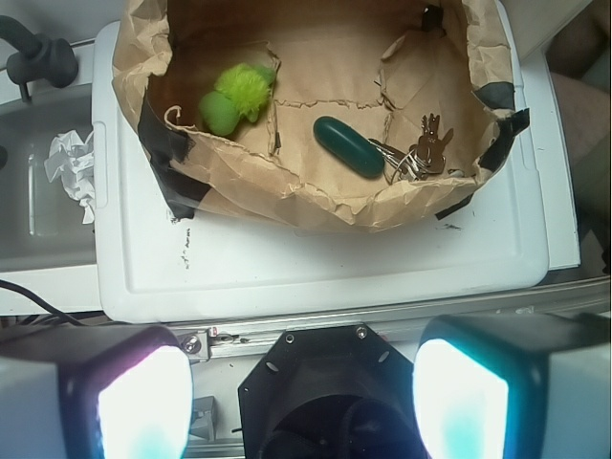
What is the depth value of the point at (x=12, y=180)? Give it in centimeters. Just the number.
28.9

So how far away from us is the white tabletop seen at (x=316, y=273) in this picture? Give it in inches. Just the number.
10.9

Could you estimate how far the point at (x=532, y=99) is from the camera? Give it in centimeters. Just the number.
29.0

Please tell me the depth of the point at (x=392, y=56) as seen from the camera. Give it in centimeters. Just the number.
28.6

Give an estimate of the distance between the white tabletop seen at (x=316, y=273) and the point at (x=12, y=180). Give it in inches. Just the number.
12.2

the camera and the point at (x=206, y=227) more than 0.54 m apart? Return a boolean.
False

